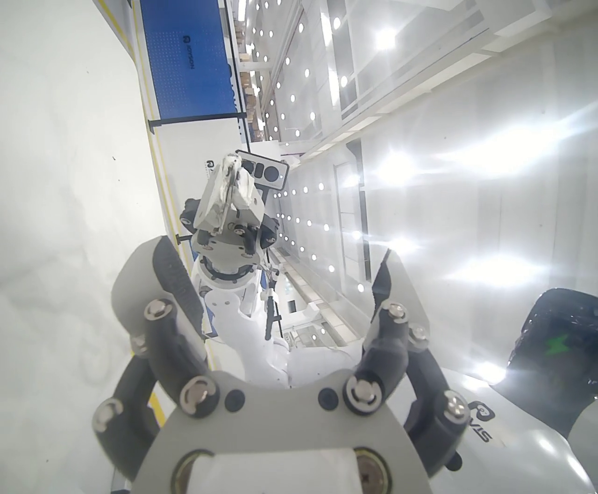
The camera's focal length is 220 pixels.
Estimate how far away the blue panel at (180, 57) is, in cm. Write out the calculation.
True span ~ 88.7 cm
Opposite edges: (149, 62), (225, 50)
Apparent span = sqrt((225 - 149)**2 + (62 - 50)**2) = 77 px
Depth = focal length * true span / apparent span = 220 * 88.7 / 77 = 253.4 cm
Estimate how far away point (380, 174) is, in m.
4.78
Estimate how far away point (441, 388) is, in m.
0.07
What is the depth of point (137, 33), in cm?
231.8
